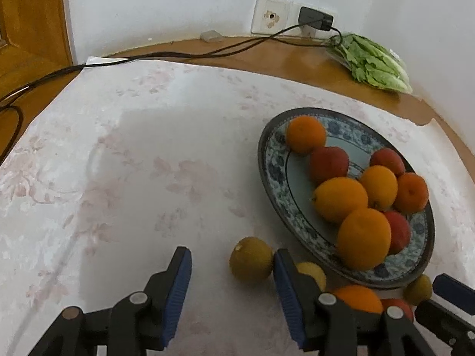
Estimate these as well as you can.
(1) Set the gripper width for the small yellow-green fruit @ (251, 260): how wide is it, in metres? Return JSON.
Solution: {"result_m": 0.02}
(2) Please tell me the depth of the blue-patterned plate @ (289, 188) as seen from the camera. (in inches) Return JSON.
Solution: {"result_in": 6}
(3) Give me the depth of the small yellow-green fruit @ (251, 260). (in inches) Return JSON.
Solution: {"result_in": 4}
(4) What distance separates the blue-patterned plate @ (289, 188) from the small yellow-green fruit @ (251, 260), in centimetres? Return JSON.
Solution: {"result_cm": 7}
